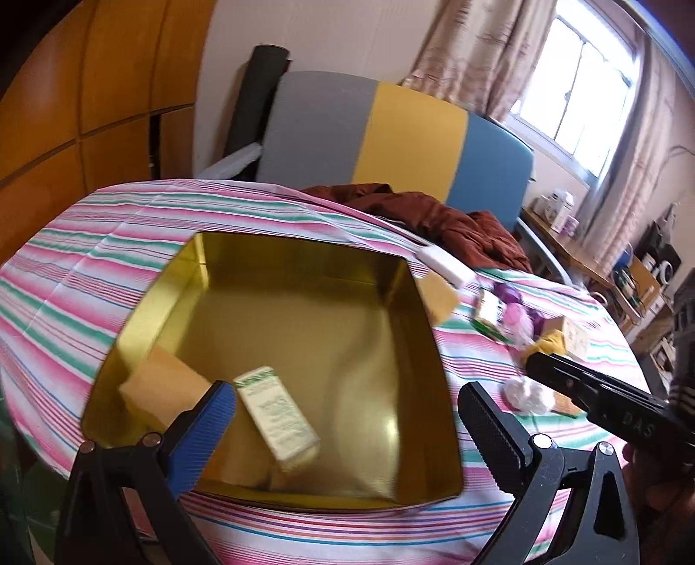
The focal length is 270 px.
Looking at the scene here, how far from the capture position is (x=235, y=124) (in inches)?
34.71

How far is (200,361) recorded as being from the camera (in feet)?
0.738

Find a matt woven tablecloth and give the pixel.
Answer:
[87, 278]

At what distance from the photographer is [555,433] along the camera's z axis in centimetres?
23.4

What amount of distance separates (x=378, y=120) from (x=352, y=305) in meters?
0.857

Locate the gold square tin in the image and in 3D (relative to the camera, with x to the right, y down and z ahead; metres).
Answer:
(417, 300), at (0.078, -0.004, 0.282)

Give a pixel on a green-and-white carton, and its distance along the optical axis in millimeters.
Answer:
(278, 417), 167 millimeters

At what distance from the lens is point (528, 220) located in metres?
1.142

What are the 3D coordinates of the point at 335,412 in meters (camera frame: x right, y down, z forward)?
(-0.009, 0.095, 0.222)

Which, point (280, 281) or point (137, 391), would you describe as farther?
point (280, 281)

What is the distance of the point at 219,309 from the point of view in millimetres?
275

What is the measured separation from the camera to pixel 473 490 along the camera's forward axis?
17.7 centimetres

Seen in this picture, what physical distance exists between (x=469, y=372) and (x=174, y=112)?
140.0 centimetres

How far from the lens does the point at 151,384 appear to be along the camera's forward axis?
0.527ft

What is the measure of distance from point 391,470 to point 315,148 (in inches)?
39.97

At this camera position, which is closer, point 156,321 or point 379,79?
point 156,321

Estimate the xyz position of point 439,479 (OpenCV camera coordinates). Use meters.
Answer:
(0.074, 0.138, 0.167)

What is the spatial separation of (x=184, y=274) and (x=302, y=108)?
34.65 inches

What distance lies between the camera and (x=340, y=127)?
840mm

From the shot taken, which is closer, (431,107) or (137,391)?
(137,391)
